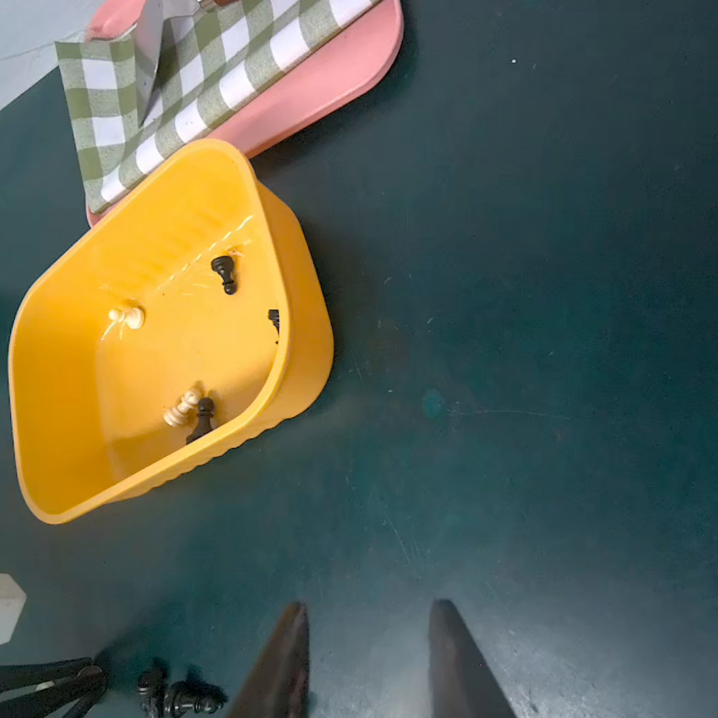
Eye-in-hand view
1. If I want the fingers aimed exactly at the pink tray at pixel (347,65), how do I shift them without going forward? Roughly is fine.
Left: 7 mm; up: 120 mm
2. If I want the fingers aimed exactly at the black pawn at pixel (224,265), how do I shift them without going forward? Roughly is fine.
Left: 94 mm; up: 5 mm
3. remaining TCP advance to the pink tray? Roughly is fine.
289 mm
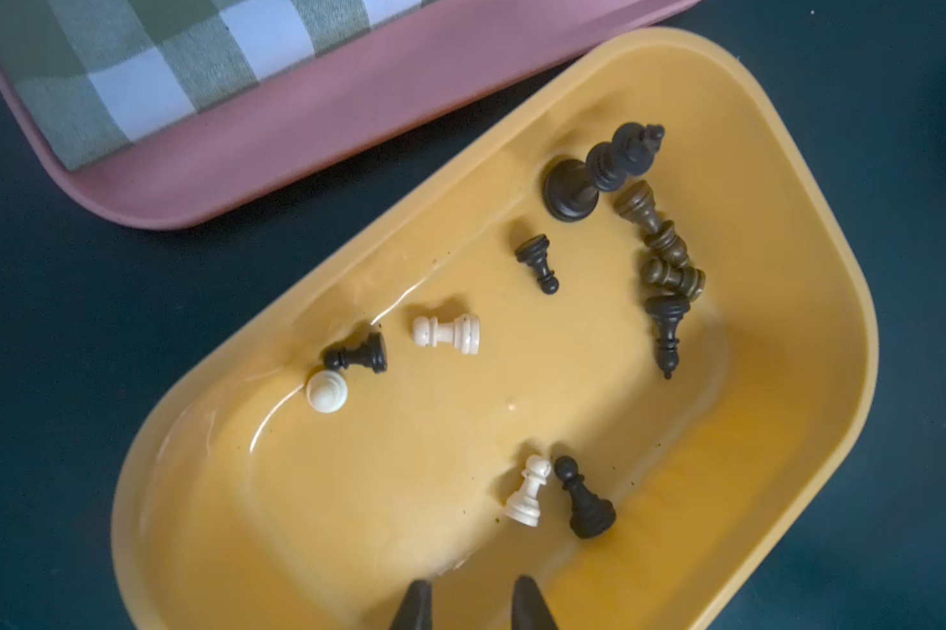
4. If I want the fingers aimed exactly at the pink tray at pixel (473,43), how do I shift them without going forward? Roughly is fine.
Right: 1 mm; up: 119 mm
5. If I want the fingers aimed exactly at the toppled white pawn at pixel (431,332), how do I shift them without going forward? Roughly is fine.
Left: 16 mm; up: 21 mm
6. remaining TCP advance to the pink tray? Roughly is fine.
148 mm
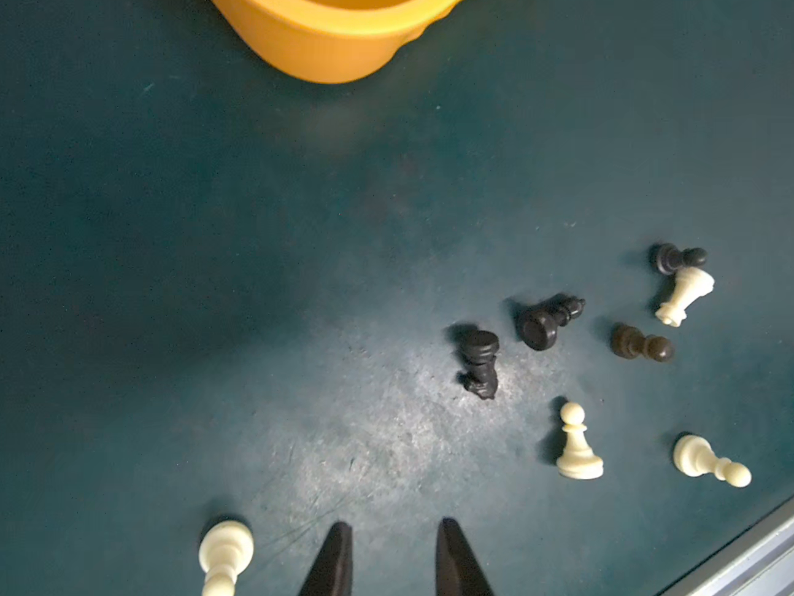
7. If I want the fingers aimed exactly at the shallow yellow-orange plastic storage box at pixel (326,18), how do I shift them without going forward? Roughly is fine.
Left: 17 mm; up: 105 mm
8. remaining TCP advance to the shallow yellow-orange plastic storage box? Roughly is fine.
67 mm
